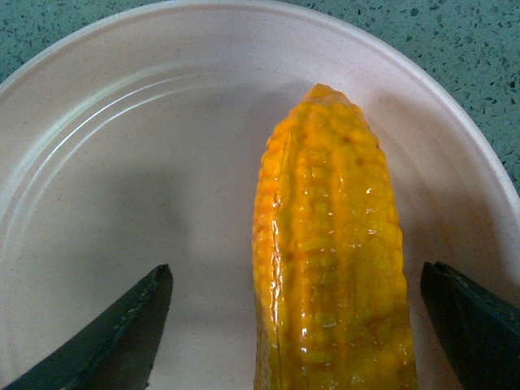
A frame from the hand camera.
Aligning the fingers with the corn at (329, 244), as seen in the wrist camera, takes a vertical move of 2 centimeters up.
Laterally, the corn at (329, 244) lies away from the gripper tips by 1 centimeter right.
